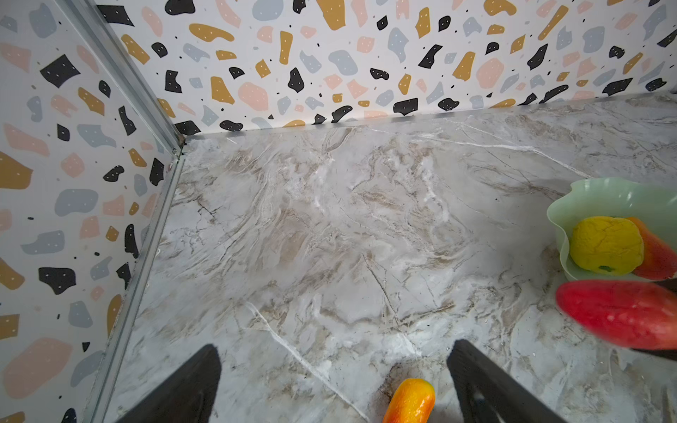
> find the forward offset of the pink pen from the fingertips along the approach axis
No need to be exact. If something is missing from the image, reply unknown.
unknown
